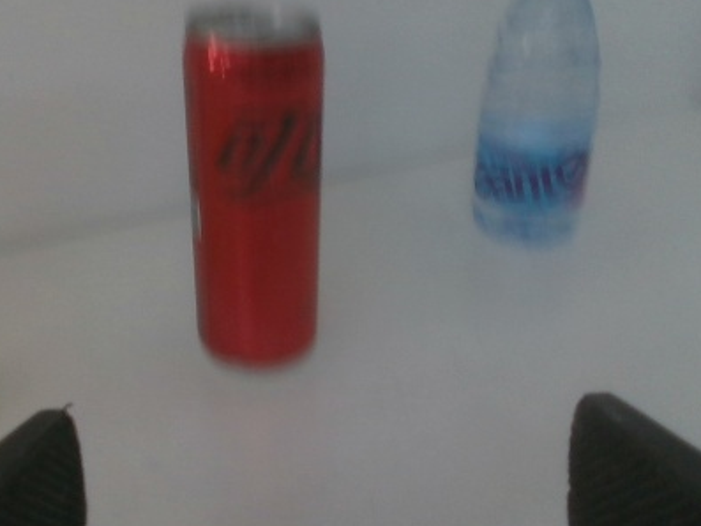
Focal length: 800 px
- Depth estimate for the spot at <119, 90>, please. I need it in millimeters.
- 475 millimeters
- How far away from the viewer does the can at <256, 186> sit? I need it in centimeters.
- 31.6 centimeters
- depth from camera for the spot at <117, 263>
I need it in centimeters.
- 46.4 centimeters
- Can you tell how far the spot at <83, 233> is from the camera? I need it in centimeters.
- 49.5 centimeters
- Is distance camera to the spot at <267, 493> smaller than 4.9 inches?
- no
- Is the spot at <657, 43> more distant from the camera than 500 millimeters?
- yes
